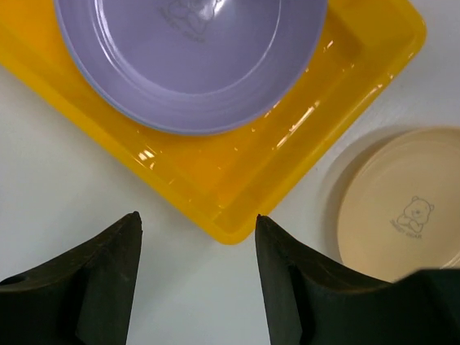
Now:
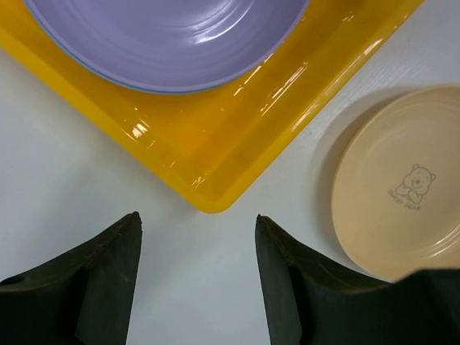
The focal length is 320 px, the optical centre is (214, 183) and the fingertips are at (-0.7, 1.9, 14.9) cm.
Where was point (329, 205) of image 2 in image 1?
[335, 235]
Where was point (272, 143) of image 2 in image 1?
[283, 182]
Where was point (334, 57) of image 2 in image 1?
[336, 104]
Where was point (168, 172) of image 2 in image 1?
[186, 204]
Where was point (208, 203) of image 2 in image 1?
[225, 235]
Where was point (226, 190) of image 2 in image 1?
[242, 224]
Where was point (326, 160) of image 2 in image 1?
[331, 194]
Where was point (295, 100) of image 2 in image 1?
[302, 141]
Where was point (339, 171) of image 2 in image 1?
[344, 202]
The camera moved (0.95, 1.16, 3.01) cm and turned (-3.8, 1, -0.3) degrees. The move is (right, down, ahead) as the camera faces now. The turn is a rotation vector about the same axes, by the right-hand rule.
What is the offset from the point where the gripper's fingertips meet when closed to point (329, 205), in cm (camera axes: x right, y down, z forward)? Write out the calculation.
In image 1: (335, 235)
Lens distortion: small
Corrected for the turn = (335, 235) rotated by (3.8, -1, 0.3) degrees = (327, 214)
Parallax in y = 214 − 205 = 9 px, too small to triangulate
Depth by eye ≈ 32.6 cm
Right of the camera = (x − centre x) × depth / focal length = (329 − 214) × 32.6 / 320 = 11.7 cm
Down from the camera = (y − centre y) × depth / focal length = (205 − 183) × 32.6 / 320 = 2.2 cm
From the fingertips = (right, down, depth) − fingertips = (11.7, 2.2, 32.6) − (-0.7, 1.9, 14.9) = (12.4, 0.3, 17.7) cm
Is that point where the fingertips would close? no
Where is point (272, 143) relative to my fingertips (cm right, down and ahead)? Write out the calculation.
In image 1: (283, 182)
Lens distortion: small
Corrected for the turn = (283, 182) rotated by (3.8, -1, 0.3) degrees = (277, 161)
Parallax in y = 161 − 143 = 18 px
Pixels from centre = 161 − 183 = -22 px
Depth = (focal length × move down − pixels from centre × move ahead) / parallax = (320 × 1.16 − (-22) × 3.01) / 18 = (371.2 − (-66.22)) / 18 = 437.42 / 18 = 24.3 cm
Right of the camera = (x − centre x) × depth / focal length = (272 − 214) × 24.3 / 320 = 4.4 cm
Down from the camera = (y − centre y) × depth / focal length = (143 − 183) × 24.3 / 320 = -3.0 cm
From the fingertips = (right, down, depth) − fingertips = (4.4, -3.0, 24.3) − (-0.7, 1.9, 14.9) = (5.1, -4.9, 9.4) cm
Is that point where the fingertips would close? no
